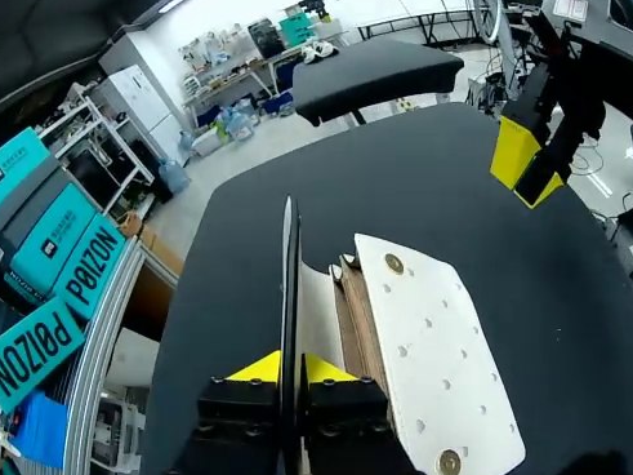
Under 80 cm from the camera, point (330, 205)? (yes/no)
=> yes
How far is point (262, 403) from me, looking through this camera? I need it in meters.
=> 0.069 m
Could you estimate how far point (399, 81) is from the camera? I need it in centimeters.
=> 84.2 cm
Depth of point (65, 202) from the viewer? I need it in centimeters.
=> 57.2 cm
